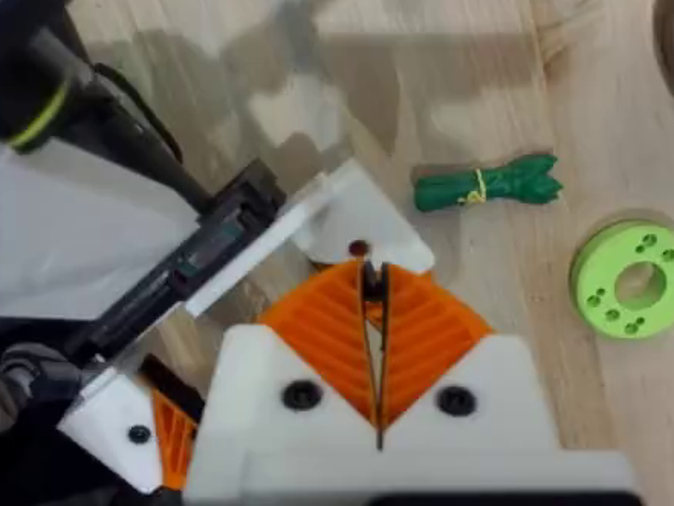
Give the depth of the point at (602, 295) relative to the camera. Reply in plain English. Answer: Looks like 394 millimeters.
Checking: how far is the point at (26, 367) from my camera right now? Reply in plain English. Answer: Looks like 1378 millimeters.
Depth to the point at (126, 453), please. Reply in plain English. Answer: 253 millimeters.
